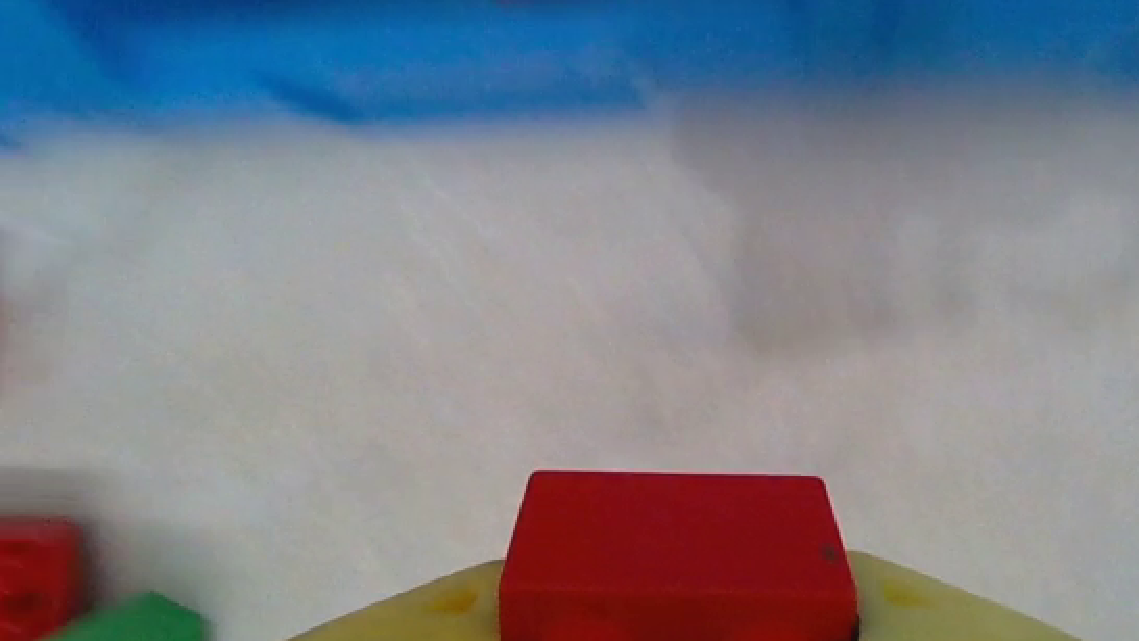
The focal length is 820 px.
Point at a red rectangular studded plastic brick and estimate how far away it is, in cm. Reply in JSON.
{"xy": [679, 606], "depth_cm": 7.2}
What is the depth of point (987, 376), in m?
0.194
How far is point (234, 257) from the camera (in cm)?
21.6
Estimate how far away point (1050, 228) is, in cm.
19.3
